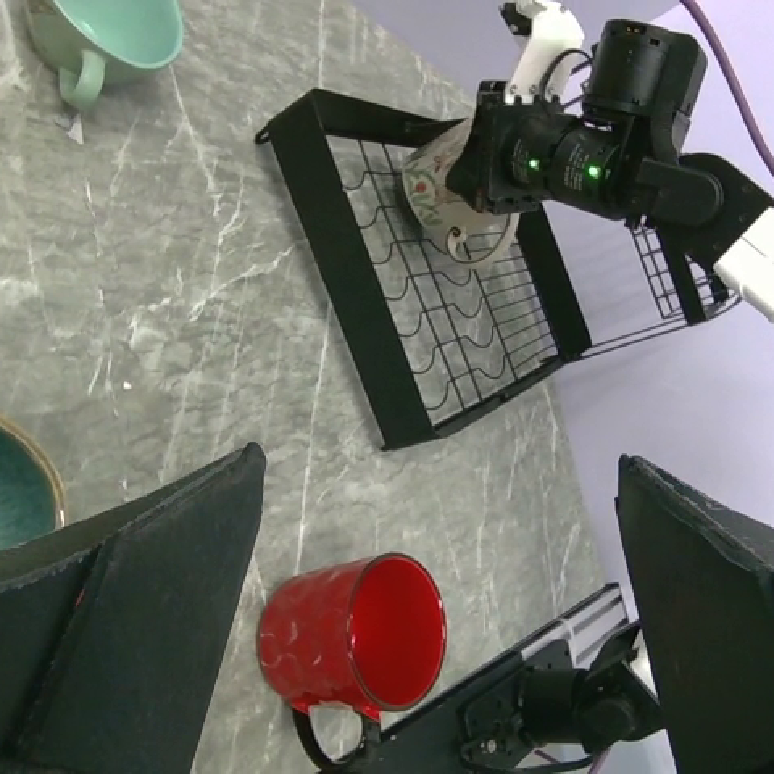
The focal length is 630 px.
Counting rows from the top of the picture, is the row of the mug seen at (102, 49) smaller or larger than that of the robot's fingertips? smaller
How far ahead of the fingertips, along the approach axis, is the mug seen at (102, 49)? ~11.0in
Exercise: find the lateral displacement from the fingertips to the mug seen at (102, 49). left: 7.8in
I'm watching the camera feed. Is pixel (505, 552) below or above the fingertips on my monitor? below
